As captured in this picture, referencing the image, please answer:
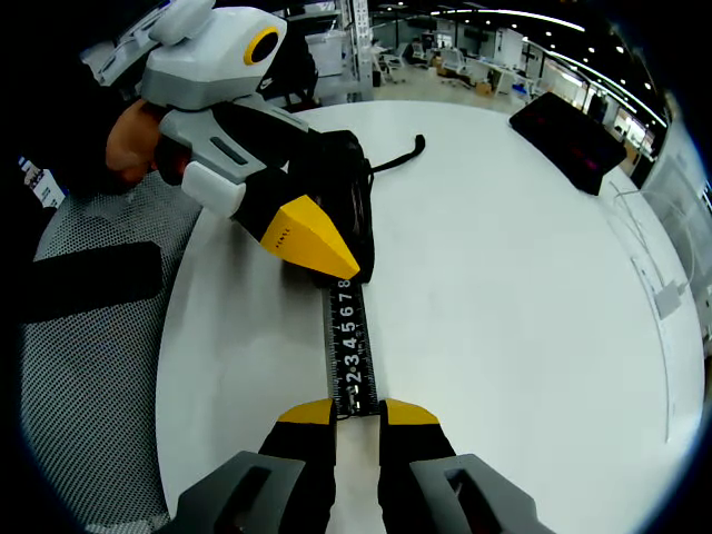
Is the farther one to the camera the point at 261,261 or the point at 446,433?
the point at 261,261

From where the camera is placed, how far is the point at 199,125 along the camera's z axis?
0.291ft

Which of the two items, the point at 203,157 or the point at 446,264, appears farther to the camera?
the point at 446,264

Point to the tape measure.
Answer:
[348,189]

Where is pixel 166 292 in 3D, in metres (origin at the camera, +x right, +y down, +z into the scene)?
(-0.202, 0.009, 0.187)

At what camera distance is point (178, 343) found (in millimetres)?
150

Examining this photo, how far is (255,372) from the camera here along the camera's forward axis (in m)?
0.139

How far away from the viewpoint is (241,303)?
0.166 metres

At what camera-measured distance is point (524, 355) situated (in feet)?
0.430

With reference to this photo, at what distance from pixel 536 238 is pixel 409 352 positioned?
0.172 metres

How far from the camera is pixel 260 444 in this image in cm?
11.4

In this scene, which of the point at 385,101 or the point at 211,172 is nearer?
the point at 211,172

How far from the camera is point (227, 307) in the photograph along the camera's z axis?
0.542 ft

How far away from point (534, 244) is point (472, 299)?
0.102 meters

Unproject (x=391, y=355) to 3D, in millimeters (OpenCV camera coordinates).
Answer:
(20, 45, 141)

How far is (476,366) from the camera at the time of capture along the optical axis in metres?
0.132

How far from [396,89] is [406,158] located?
3000 mm
